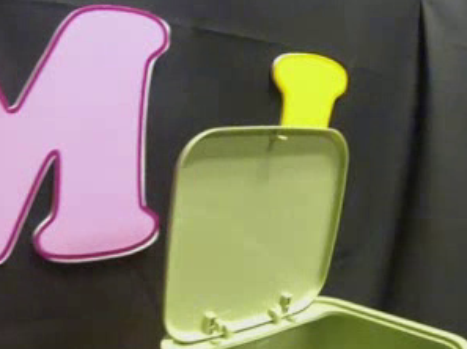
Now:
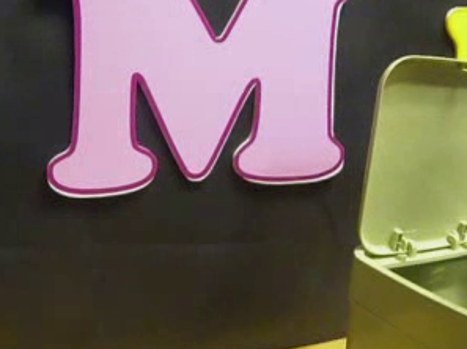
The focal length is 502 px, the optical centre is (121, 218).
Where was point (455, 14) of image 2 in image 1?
[283, 62]
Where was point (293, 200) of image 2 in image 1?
[108, 272]
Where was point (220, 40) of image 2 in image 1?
[14, 109]
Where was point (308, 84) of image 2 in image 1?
[115, 151]
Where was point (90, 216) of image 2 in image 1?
out of view
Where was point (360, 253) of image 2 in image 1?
[168, 344]
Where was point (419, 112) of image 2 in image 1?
[227, 186]
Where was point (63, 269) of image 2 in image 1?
out of view
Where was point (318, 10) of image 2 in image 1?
[126, 68]
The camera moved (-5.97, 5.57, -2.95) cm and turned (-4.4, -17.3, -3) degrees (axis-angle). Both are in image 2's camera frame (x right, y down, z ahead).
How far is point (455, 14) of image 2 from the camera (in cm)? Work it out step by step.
Same point in image 1: (283, 62)
Lens distortion: too large to triangulate
Depth: about 55.7 cm
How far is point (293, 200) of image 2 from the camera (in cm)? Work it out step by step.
Same point in image 1: (108, 272)
Lens distortion: too large to triangulate
Depth: about 58.0 cm
